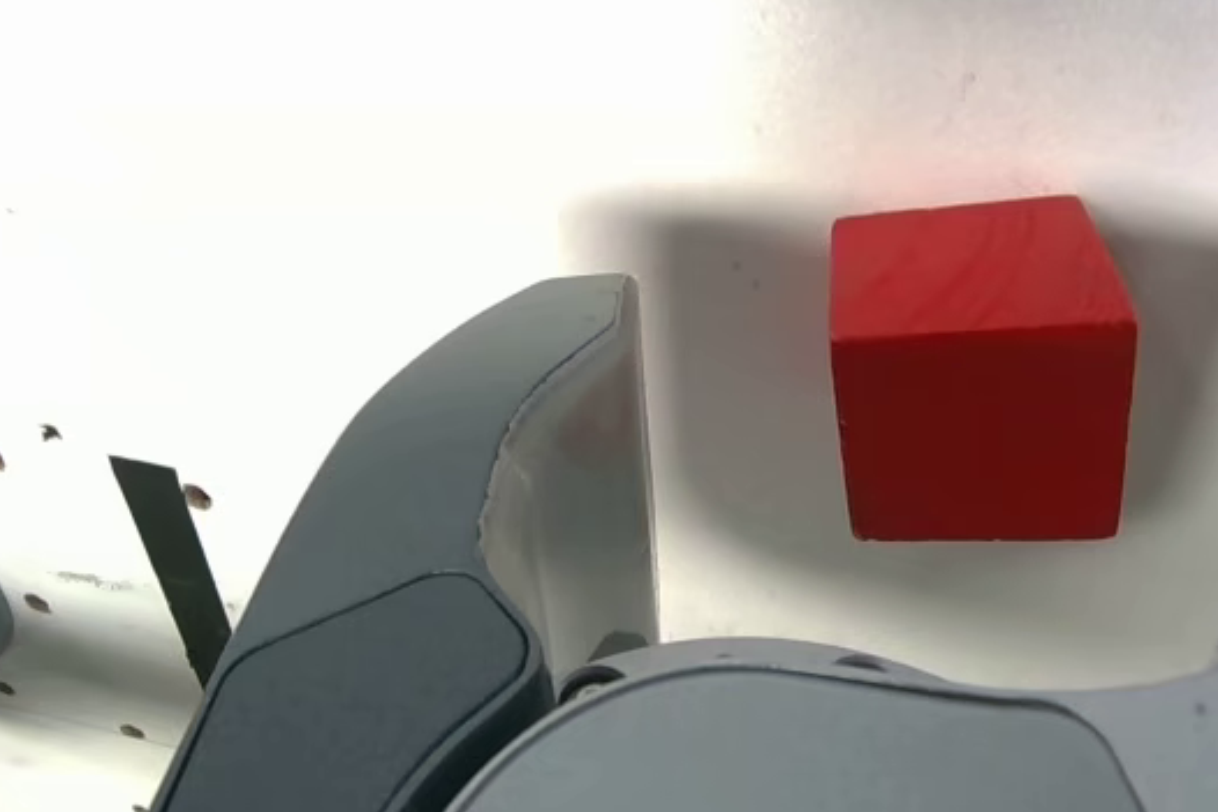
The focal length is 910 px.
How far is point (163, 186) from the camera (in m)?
0.186
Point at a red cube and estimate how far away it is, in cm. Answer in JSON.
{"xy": [985, 320], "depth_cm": 12.2}
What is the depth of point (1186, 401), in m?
0.166
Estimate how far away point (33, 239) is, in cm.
20.2
